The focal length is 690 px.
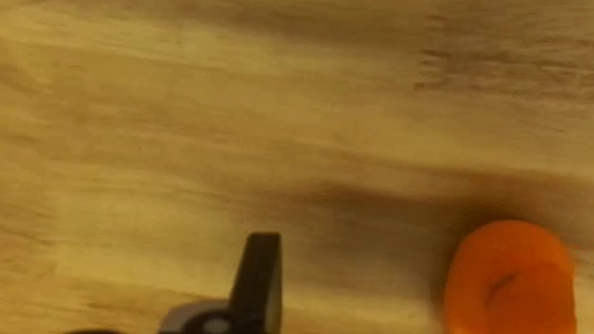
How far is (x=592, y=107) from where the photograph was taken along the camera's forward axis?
201mm

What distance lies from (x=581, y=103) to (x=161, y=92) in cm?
12.8

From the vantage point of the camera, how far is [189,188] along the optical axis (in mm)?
225

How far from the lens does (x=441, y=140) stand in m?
0.210

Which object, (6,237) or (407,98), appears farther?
(6,237)

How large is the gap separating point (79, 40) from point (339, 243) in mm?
103

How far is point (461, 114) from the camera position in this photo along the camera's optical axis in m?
0.207

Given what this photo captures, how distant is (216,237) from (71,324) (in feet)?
0.207

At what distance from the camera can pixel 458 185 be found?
21.3 cm

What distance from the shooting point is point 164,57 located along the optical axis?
0.215m

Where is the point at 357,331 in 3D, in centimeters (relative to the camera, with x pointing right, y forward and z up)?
(2.1, 23.1, -5.6)

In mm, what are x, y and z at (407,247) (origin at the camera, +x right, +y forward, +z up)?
(36, 220, -26)

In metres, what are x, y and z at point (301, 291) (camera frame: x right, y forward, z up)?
(0.002, 0.229, -0.041)

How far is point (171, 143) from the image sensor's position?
0.727 feet

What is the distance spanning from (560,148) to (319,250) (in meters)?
0.082

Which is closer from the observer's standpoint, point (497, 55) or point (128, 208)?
point (497, 55)

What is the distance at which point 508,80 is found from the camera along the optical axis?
7.96 inches

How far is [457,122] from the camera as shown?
20.8 centimetres

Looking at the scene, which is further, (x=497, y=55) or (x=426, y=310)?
(x=426, y=310)

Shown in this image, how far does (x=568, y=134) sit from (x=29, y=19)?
167 millimetres
